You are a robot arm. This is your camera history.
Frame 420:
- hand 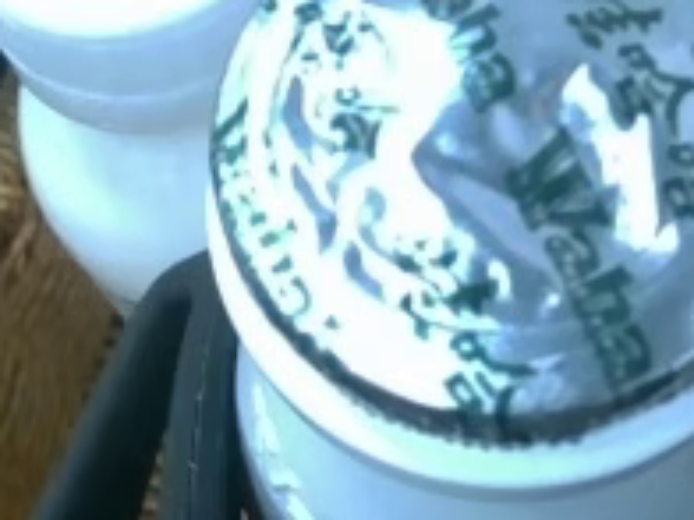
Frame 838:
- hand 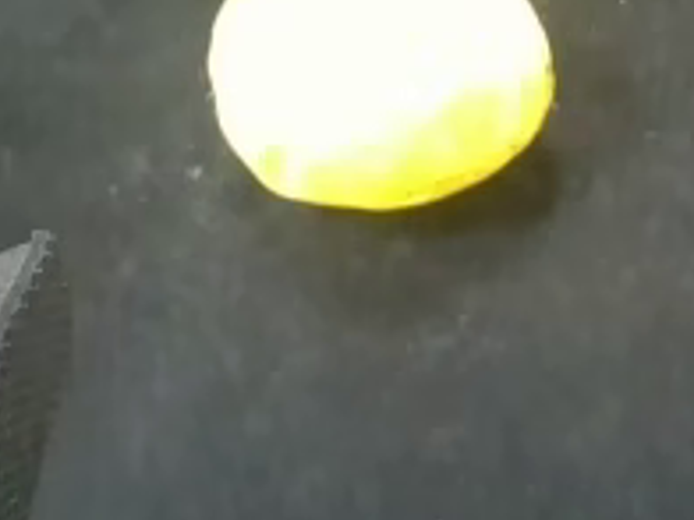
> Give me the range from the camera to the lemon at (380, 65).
25.6 centimetres
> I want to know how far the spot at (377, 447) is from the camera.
26.7 centimetres
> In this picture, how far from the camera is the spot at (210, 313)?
29.2 centimetres
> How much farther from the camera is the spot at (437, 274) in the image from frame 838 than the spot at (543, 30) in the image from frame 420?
21.5 centimetres
